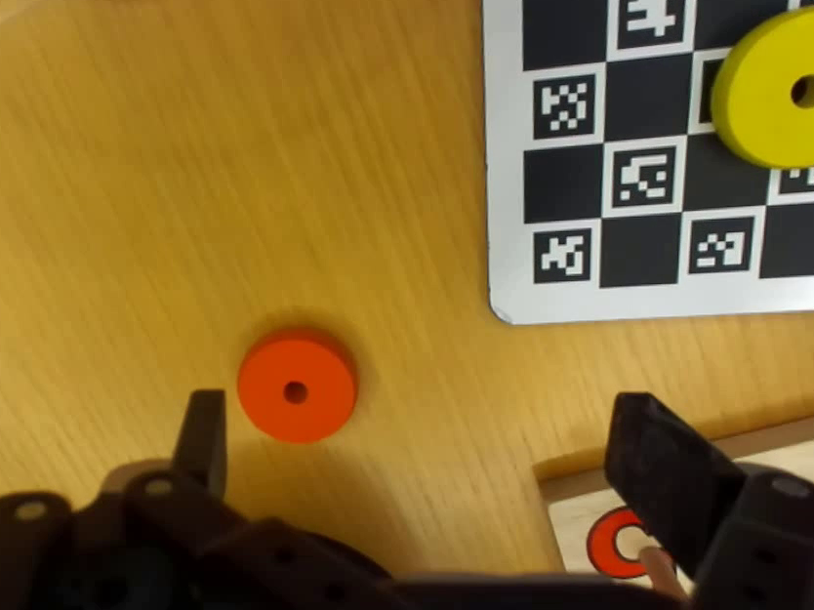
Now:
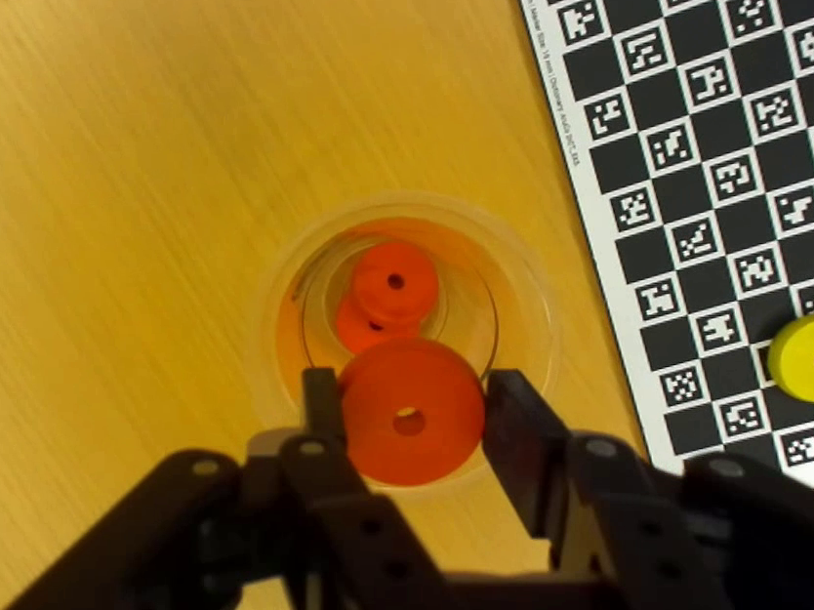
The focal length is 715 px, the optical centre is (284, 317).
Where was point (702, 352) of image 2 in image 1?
[613, 51]
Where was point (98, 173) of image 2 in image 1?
out of view
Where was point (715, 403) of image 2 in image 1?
[610, 147]
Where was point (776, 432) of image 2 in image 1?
[688, 214]
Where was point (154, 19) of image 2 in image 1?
out of view
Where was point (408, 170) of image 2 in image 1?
out of view
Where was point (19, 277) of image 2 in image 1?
out of view
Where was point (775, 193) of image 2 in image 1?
out of view
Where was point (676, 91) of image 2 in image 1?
out of view
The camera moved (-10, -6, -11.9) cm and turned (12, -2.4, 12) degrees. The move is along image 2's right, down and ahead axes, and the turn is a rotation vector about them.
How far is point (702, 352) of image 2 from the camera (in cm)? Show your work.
Same point in image 1: (613, 51)
Lens distortion: small
With the camera's turn undone = (613, 51) rotated by (-12, 2.4, -12) degrees = (583, 146)
Shift in y = 146 − 352 = -206 px
Pixels from centre = 146 − 317 = -171 px
Depth = (focal length × move down − pixels from centre × move ahead) ÷ shift = (715 × (-6) − (-171) × (-11.9)) ÷ (-206) = (-4290 − 2034.9) ÷ (-206) = -6324.9 ÷ (-206) = 30.7 cm
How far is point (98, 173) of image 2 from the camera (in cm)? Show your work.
Same point in image 1: out of view, so can't triangulate
Depth by eye ≈ 32.9 cm
